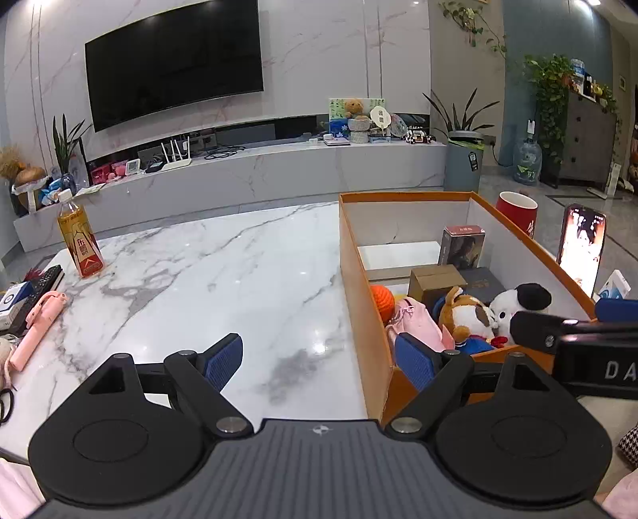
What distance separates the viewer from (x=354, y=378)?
11.51 inches

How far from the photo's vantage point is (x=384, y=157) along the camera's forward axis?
5.758 feet

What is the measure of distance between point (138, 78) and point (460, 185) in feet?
7.30

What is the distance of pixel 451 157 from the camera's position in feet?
5.37

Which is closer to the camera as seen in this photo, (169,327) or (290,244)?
(169,327)

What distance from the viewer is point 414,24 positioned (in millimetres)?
1451

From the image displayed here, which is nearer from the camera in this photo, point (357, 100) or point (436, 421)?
point (436, 421)

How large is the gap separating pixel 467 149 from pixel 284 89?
1.20 metres

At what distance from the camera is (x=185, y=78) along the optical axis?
56.83 inches

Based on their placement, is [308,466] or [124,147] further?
[124,147]

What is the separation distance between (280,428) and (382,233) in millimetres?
411

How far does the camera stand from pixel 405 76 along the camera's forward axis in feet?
5.48

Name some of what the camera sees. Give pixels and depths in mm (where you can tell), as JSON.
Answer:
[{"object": "remote", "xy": [38, 286]}, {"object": "pink selfie stick", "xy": [38, 323]}, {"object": "marble table", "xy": [223, 279], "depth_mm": 452}, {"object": "orange box", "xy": [356, 288]}, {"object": "tea bottle", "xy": [79, 237], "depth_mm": 444}]

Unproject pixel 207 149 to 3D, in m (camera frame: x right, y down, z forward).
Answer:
(-0.816, -0.806, 1.831)

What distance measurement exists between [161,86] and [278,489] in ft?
6.94

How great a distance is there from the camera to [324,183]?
1814 mm

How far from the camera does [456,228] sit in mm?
370

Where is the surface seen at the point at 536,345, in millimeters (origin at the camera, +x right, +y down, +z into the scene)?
(109, 41, 119)
